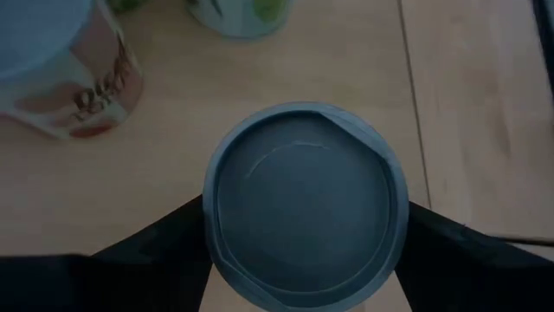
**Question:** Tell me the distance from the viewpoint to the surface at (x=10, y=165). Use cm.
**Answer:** 12.6 centimeters

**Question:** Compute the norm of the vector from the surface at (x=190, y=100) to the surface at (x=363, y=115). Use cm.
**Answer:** 10.2 centimeters

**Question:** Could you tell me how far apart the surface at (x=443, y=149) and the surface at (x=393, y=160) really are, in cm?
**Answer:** 15.1 centimeters

